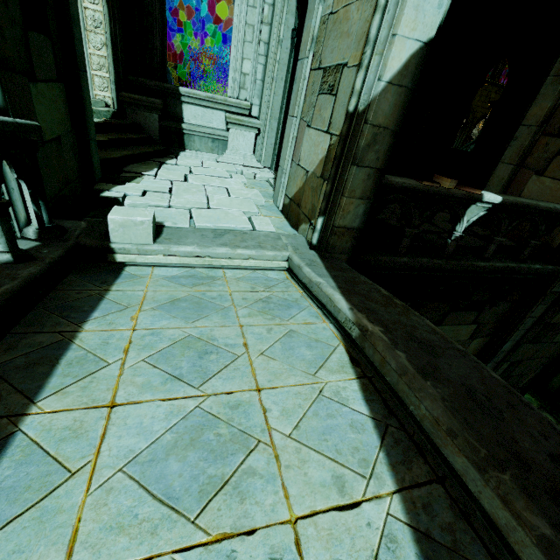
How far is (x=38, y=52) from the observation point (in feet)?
10.5

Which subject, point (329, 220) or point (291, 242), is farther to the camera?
point (291, 242)

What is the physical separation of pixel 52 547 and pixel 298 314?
233 cm

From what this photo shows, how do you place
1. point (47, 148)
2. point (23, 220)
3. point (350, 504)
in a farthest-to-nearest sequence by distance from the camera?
point (47, 148) → point (23, 220) → point (350, 504)

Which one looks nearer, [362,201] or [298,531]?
[298,531]

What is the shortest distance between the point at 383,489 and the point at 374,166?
3406mm

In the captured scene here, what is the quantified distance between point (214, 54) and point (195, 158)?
9.57 m

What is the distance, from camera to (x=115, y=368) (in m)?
1.95

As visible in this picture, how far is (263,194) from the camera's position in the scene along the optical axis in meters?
6.51

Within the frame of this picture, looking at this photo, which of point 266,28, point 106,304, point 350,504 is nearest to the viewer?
point 350,504

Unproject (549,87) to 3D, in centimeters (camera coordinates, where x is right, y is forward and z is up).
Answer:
(603, 626, 429)

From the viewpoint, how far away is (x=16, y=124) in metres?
2.29

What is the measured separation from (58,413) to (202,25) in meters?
17.1

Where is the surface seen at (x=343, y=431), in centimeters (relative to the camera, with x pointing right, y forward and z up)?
(41, 179, -97)

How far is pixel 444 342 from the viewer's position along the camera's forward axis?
91.5 inches

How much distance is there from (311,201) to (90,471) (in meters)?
4.05

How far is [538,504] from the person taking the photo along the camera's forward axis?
4.18 ft

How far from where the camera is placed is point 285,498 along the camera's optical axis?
1.40 metres

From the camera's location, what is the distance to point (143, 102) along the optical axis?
6934mm

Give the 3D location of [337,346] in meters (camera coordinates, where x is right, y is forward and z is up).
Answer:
(0.53, 2.60, -0.61)

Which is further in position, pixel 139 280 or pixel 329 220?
pixel 329 220

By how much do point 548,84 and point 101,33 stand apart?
10.00 metres

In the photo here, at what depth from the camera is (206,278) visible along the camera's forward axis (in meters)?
3.64
